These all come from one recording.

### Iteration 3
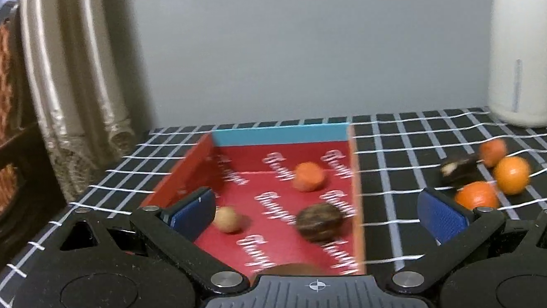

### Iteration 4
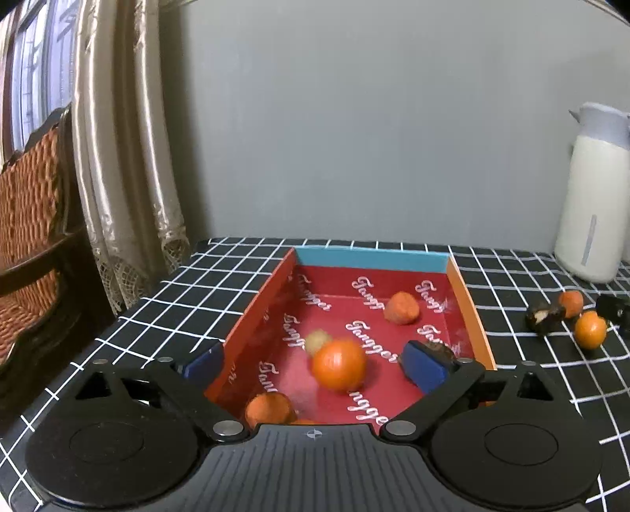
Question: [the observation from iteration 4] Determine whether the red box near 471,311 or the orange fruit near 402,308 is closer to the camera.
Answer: the red box

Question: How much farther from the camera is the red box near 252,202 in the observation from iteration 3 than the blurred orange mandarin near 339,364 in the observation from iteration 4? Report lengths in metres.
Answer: 0.114m

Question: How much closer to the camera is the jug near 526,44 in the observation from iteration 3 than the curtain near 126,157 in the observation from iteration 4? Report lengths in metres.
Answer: 0.105m

